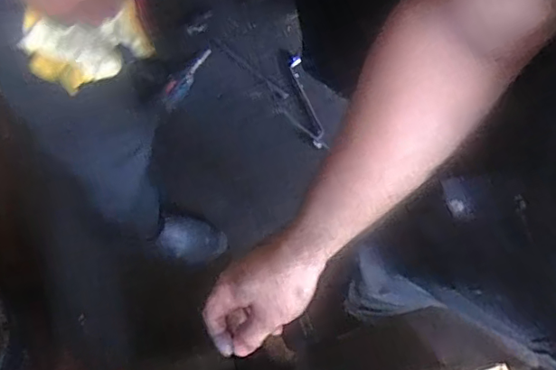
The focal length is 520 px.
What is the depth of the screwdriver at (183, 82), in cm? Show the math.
Edge pixels: (208, 47), (168, 110)
True span across the view ≈ 19.6 cm
Apparent span = sqrt((208 - 168)^2 + (110 - 47)^2) = 75 px
Depth = focal length * true span / apparent span = 520 * 19.6 / 75 = 135.9 cm
